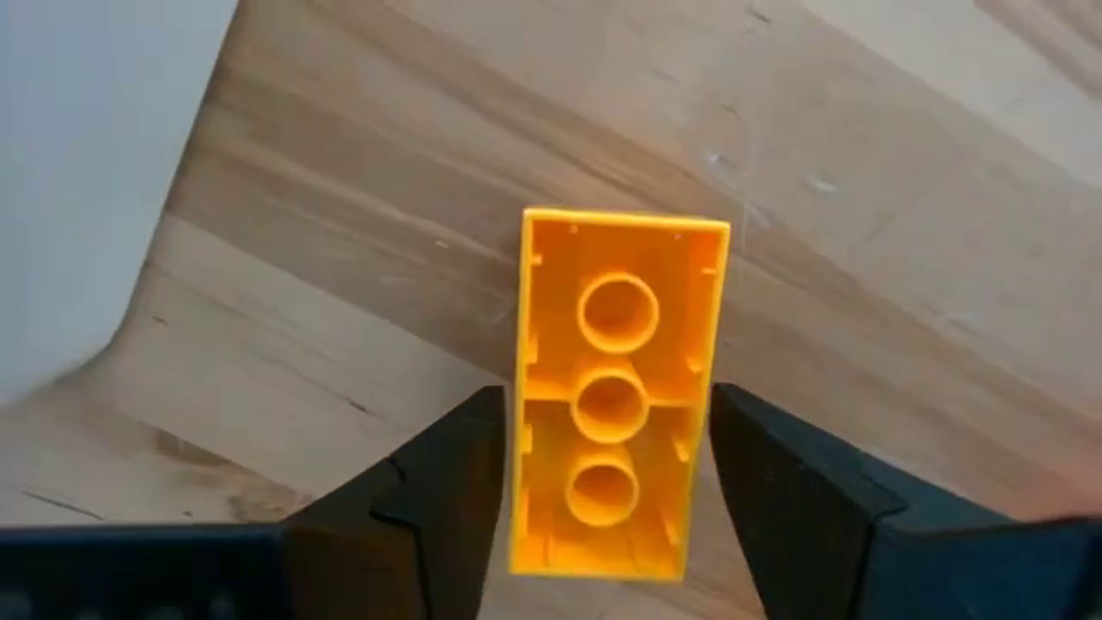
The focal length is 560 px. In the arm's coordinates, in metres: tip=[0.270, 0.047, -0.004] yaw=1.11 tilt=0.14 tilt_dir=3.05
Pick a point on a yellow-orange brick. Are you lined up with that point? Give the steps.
Yellow-orange brick: at (615, 372)
Spot straight below the gripper: (612, 406)
Error right in the image ~ -0.001 m
Error up in the image ~ 0.013 m
Image right, in the arm's axes = (cos(yaw), sin(yaw)) = (cos(1.11), sin(1.11)) = (0.445, 0.896)
Image up, in the arm's axes = (-sin(yaw), cos(yaw)) = (-0.896, 0.445)
Move = error right * image right + error up * image up = -0.001 * (0.445, 0.896) + 0.013 * (-0.896, 0.445) = (-0.012, 0.005) m
New position = tip + move = (0.270, 0.047) + (-0.012, 0.005) = (0.258, 0.052) m
Length of the move = sqrt((-0.012)**2 + 0.005**2) = 0.013 m
Lined up (within 0.02 m)? 0.013 < 0.02, so yes
